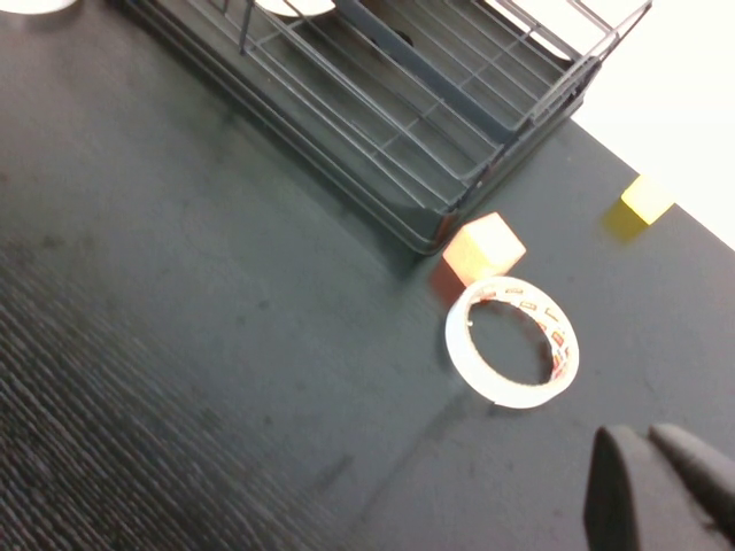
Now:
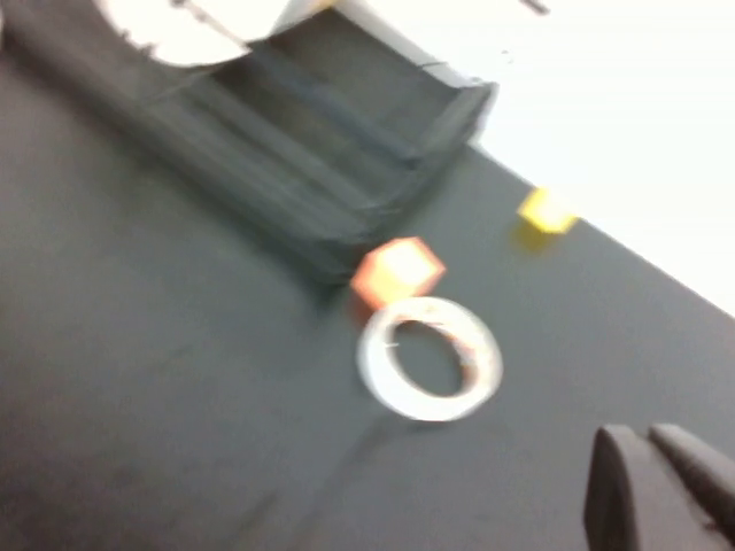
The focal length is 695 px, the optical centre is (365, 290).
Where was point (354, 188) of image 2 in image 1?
[446, 157]
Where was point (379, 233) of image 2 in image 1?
[468, 206]
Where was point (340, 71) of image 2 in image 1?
[441, 32]
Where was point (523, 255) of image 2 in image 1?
[612, 242]
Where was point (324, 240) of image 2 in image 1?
[414, 208]
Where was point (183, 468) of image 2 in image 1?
[261, 423]
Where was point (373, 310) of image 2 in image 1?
[457, 285]
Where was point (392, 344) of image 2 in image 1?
[472, 321]
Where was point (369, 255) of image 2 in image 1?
[456, 228]
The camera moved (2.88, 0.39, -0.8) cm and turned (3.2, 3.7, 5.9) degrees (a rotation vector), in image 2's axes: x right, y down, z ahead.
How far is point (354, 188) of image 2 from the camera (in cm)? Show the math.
In image 1: (446, 157)
Lens distortion: small
With the camera's turn undone = (446, 157) rotated by (-3.2, -3.7, -5.9) degrees = (388, 192)
Shift in x = 388 - 354 = 34 px
Pixels from centre = 388 - 365 = 23 px
Depth = (focal length · move right - pixels from centre · move ahead) / shift = (695 · 2.88 - 23 · (-0.8)) / 34 = (2001.6 - (-18.4)) / 34 = 2020 / 34 = 59.4 cm
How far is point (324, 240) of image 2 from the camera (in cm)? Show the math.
In image 1: (414, 208)
Lens distortion: small
With the camera's turn undone = (414, 208) rotated by (-3.2, -3.7, -5.9) degrees = (362, 245)
Shift in x = 362 - 324 = 38 px
Pixels from centre = 362 - 365 = -3 px
Depth = (focal length · move right - pixels from centre · move ahead) / shift = (695 · 2.88 - (-3) · (-0.8)) / 38 = (2001.6 - 2.4) / 38 = 1999.2 / 38 = 52.6 cm
